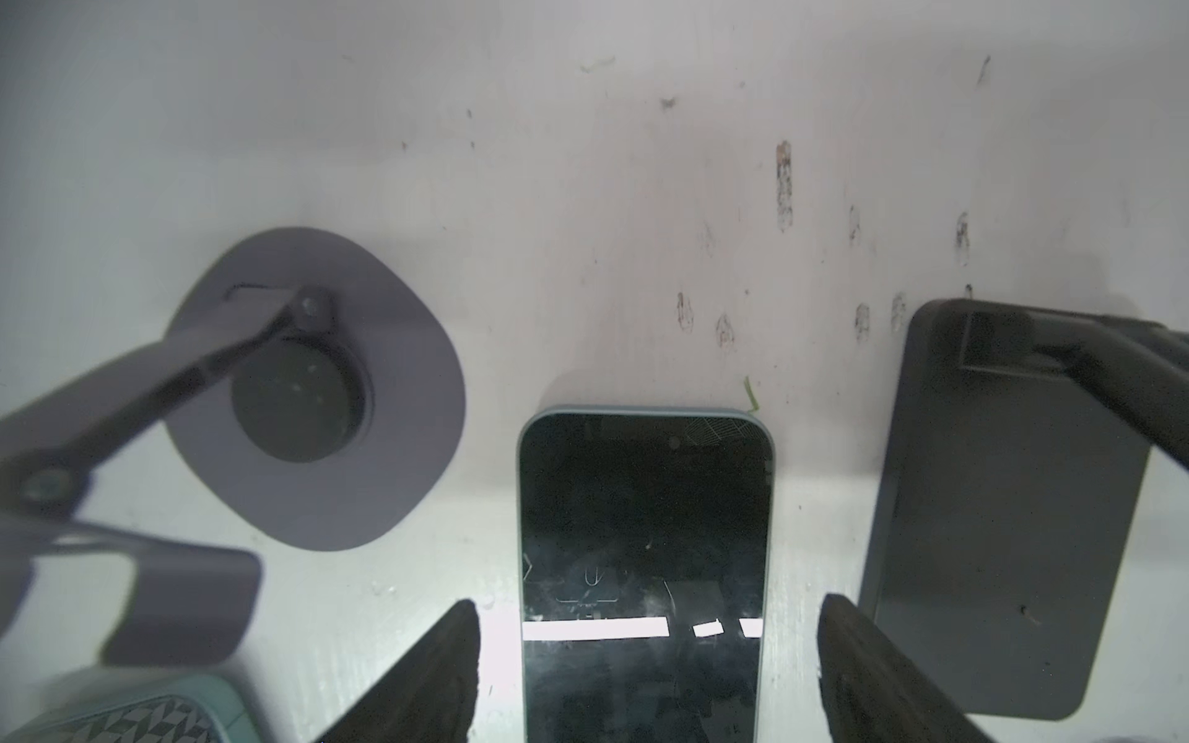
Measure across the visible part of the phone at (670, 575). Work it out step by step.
True span ~ 7.4 cm
Edge pixels: (522, 575), (765, 575)
Span in the image = 765 - 522 = 243 px
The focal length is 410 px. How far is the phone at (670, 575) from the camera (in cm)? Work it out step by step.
Distance from the camera = focal length * true span / span in the image = 410 * 7.4 / 243 = 12.5 cm
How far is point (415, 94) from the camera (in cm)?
11.3
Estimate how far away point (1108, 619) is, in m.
0.133
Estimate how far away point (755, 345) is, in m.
0.122
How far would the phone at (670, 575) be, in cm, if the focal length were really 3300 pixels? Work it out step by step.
Distance from the camera = focal length * true span / span in the image = 3300 * 7.4 / 243 = 100.5 cm
